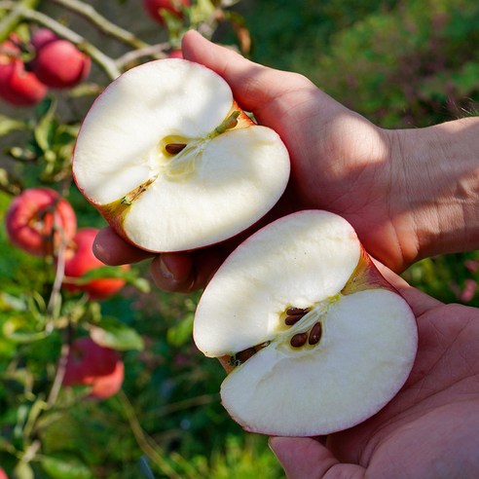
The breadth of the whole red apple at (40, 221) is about 7 centimetres.
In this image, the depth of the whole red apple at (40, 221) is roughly 108 centimetres.
